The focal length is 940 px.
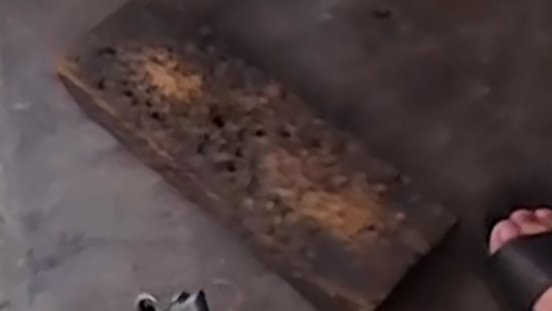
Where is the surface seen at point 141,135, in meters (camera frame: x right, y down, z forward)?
(-0.096, -0.014, 0.667)

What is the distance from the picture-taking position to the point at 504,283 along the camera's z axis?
642mm

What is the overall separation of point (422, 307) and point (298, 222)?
0.107 m

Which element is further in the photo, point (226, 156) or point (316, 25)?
point (316, 25)

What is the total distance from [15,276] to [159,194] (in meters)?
0.119

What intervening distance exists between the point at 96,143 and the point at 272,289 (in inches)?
7.10

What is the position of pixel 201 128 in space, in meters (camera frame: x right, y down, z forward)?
(-0.053, -0.019, 0.663)

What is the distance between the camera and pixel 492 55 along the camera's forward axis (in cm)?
74.8

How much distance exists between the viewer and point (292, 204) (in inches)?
25.06

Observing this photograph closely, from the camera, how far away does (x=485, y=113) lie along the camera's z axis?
2.378ft

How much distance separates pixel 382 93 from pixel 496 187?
0.374 ft

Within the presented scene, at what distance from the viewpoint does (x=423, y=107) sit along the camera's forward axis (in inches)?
28.81

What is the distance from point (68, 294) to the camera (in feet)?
2.134

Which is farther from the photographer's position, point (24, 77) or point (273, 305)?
point (24, 77)

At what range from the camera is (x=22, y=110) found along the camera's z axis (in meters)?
0.734

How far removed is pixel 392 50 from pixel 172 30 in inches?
7.20

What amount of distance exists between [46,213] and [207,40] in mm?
177

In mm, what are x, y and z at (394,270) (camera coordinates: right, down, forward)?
(77, 75, 610)

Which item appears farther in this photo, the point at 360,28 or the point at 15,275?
the point at 360,28

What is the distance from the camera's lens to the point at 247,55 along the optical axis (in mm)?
701

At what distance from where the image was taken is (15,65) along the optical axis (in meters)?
0.755
